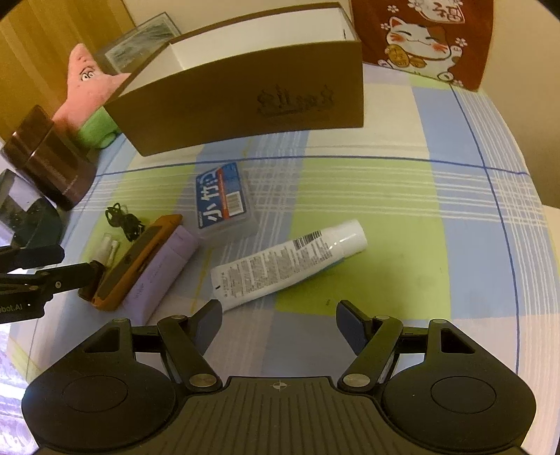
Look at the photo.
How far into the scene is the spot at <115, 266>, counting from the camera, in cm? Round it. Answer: About 25 cm
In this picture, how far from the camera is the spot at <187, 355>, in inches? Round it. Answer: About 3 in
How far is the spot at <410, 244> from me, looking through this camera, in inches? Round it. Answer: About 8 in
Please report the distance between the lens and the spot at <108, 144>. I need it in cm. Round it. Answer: About 43 cm
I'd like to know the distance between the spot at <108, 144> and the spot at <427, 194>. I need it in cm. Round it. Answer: About 56 cm
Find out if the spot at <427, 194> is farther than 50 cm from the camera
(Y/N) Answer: N
